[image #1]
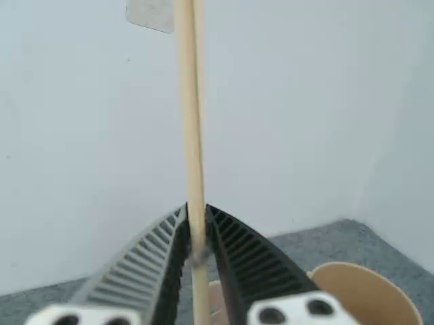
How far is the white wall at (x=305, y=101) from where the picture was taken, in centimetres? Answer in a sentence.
The depth is 50.9 centimeters.
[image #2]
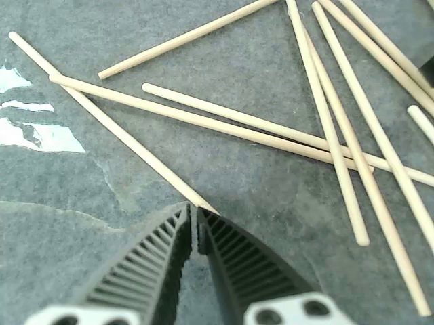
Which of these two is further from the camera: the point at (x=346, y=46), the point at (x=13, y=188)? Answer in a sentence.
The point at (x=346, y=46) is more distant.
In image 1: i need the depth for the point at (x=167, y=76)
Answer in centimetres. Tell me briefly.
Maybe 38.8 centimeters.
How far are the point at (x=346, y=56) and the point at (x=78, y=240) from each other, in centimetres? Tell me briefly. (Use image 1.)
roughly 50.1 centimeters
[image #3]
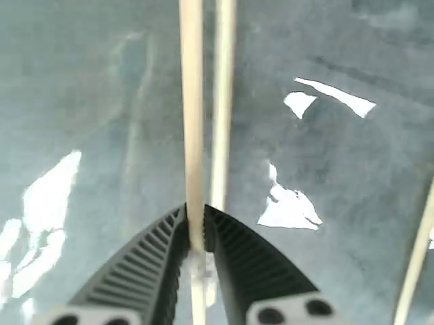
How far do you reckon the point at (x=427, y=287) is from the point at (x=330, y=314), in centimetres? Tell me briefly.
15.7 centimeters
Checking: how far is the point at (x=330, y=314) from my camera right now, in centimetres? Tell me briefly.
Roughly 7.2 centimeters.
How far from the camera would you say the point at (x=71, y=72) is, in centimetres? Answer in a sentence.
The camera is 13.7 centimeters from the point at (x=71, y=72).
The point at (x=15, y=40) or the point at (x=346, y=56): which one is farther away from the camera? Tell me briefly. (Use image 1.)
the point at (x=346, y=56)
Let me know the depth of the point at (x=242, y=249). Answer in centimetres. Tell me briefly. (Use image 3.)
Looks like 9.9 centimeters.
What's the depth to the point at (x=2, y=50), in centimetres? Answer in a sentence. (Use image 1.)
The camera is 30.3 centimeters from the point at (x=2, y=50).
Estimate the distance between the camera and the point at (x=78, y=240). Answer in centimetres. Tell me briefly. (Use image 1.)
Roughly 40.5 centimeters.
